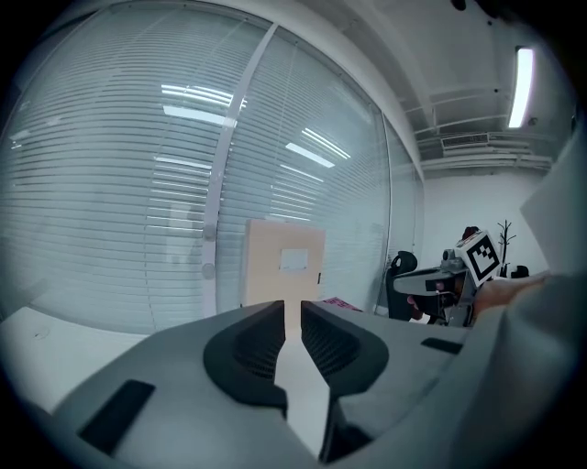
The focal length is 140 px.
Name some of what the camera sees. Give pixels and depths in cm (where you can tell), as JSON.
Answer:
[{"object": "box", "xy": [282, 266], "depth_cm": 35.0}, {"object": "book", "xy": [338, 302]}]

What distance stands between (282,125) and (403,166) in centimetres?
154.7

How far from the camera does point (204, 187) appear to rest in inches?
12.03

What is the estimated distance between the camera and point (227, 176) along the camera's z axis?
0.343 meters

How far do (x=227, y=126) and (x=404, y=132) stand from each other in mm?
2270

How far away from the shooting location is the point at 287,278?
36.0cm

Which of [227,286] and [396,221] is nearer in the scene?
[227,286]

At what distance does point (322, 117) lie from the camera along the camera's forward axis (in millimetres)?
524

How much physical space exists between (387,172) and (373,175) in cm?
26.4

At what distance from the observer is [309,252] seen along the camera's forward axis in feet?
1.310

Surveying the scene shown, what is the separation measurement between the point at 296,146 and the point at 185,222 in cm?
44.0

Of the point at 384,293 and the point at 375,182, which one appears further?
the point at 384,293

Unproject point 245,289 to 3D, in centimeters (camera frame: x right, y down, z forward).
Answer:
(-11.5, 13.1, 30.7)

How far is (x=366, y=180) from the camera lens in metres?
0.735

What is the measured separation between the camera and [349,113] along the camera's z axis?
64.7cm

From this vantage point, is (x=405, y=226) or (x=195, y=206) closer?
(x=195, y=206)

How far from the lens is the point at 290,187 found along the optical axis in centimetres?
46.0

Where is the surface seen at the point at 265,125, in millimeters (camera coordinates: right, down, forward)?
(-94, -362, 387)
